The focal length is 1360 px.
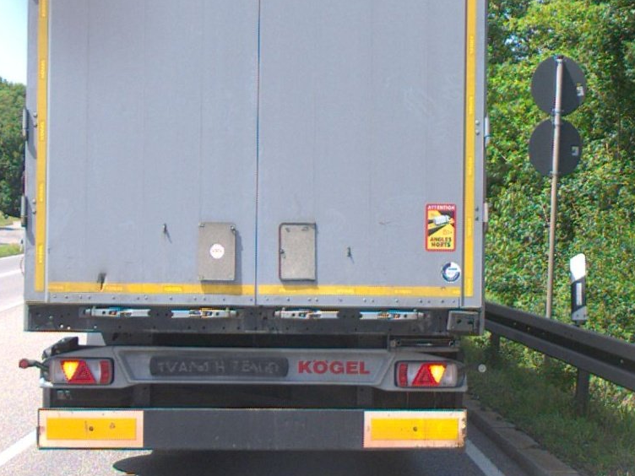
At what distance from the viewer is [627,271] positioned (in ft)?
49.6

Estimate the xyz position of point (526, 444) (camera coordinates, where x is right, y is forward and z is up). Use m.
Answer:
(1.46, 9.55, -1.38)

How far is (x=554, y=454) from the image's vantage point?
9.09 metres

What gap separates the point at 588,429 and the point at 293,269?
10.7 feet

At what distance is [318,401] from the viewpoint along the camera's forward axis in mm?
8807

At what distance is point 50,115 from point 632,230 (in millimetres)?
11789

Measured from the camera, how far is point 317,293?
7417 mm

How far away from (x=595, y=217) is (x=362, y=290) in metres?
11.3

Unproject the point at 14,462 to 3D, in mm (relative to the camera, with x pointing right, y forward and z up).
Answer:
(-1984, 8942, -1407)

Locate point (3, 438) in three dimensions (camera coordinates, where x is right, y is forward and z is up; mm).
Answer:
(-2297, 9998, -1403)

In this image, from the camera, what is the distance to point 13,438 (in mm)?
10016

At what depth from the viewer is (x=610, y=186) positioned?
19561mm

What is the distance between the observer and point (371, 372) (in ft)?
25.5

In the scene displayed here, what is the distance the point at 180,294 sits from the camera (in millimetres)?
7497

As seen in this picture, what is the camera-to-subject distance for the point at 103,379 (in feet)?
24.8

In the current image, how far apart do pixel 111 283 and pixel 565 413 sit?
4628mm
